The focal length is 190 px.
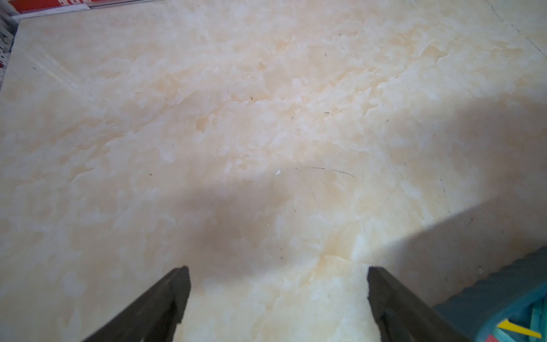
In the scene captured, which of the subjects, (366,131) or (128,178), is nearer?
(128,178)

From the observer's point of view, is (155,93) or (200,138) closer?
(200,138)

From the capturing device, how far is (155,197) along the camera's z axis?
0.666ft

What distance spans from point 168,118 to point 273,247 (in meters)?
0.190

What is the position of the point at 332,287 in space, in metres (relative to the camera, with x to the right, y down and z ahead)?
(0.053, 0.104, 0.180)

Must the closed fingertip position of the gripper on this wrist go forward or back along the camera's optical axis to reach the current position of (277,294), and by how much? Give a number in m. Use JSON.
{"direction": "forward", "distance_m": 0.081}

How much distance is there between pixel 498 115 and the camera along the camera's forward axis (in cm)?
25.2

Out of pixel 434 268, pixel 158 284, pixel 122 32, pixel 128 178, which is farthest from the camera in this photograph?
pixel 122 32

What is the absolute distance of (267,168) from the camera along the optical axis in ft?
0.713

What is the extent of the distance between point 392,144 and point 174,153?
258 millimetres

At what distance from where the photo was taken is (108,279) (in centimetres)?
17.7

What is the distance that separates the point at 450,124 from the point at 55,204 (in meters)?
0.462

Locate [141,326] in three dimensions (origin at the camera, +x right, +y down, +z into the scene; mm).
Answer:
(-47, 51, 66)

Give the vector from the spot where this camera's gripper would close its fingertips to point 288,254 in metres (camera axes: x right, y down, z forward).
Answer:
(0.013, 0.028, 0.093)

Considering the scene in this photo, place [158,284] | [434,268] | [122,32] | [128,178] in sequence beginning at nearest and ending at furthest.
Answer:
[158,284], [434,268], [128,178], [122,32]

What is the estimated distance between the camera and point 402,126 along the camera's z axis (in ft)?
0.794

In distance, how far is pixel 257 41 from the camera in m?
0.284

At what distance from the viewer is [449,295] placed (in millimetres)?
180

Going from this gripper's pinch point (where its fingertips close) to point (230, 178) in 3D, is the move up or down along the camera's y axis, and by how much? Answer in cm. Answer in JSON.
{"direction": "up", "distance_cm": 4.0}

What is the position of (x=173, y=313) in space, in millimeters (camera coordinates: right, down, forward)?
(-46, 61, 86)

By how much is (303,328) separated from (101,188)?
0.241m

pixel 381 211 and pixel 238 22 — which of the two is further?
pixel 238 22

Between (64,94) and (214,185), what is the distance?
0.231 meters

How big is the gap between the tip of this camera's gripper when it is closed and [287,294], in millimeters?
101

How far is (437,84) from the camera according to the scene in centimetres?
26.7

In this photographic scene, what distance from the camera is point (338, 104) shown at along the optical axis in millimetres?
250

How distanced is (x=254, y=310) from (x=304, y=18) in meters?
0.371
